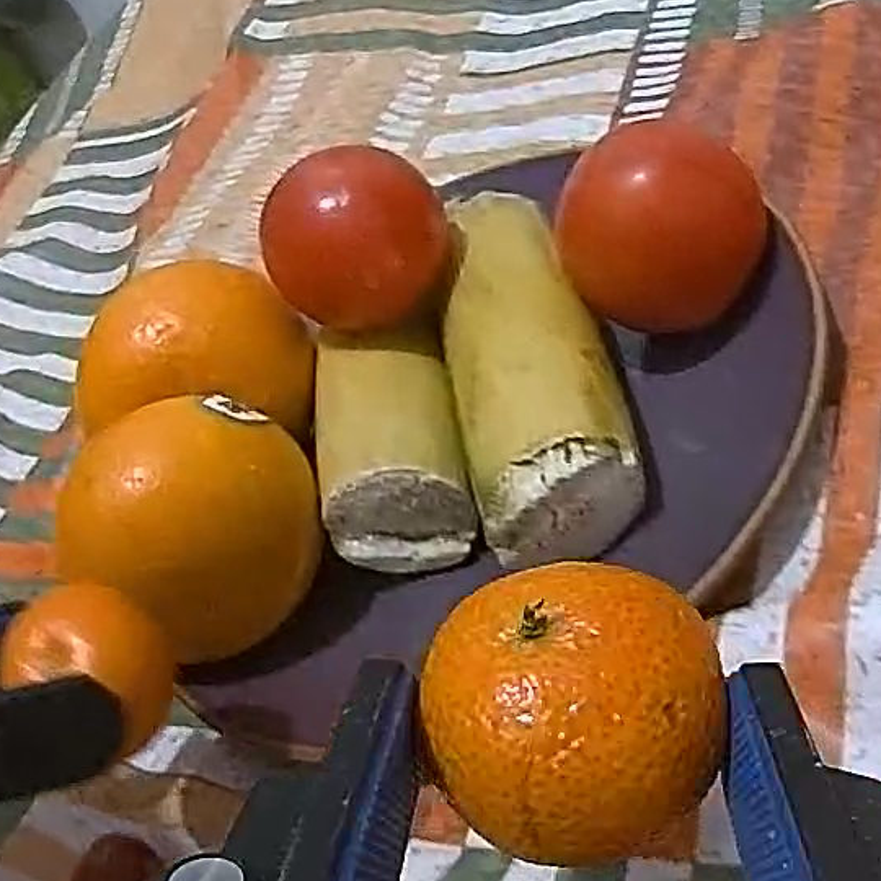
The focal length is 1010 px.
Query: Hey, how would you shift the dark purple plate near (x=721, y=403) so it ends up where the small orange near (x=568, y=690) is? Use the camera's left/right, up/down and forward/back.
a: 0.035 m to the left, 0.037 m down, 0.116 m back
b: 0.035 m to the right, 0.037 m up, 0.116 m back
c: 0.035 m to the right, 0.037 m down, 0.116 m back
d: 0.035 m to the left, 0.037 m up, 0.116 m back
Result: a
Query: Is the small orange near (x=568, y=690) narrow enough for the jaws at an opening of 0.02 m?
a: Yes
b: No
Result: b
